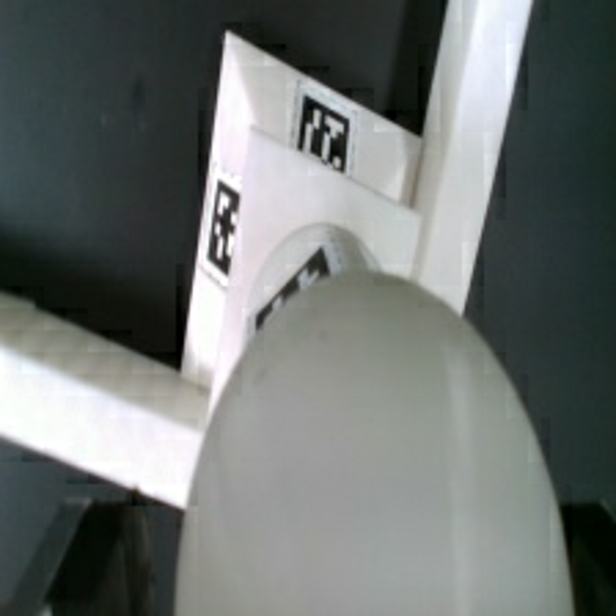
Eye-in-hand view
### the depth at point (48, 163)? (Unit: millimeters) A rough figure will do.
About 182 mm.

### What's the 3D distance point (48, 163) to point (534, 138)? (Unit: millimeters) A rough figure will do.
About 214 mm.

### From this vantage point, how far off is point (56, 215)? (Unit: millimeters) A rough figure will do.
About 185 mm.

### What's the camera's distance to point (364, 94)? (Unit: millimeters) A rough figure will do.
About 191 mm.

